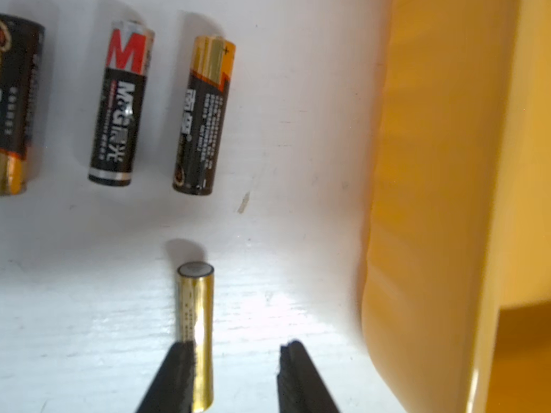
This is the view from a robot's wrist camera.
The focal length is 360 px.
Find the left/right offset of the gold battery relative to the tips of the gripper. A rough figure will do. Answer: Best guess: 15 mm to the left.
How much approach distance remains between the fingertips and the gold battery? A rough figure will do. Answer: Close to 22 mm.
